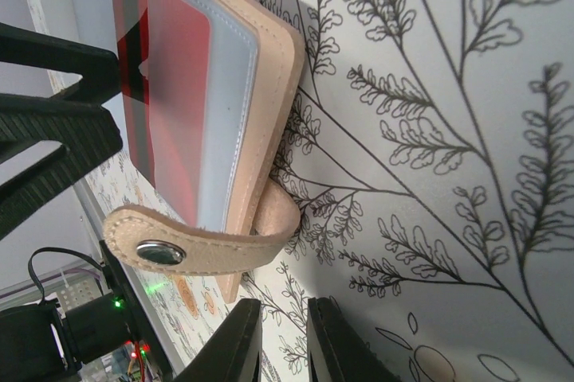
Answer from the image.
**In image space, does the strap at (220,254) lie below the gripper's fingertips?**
No.

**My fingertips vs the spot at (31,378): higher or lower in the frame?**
Higher.

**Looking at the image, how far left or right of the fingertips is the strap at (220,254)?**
1.4 cm left.

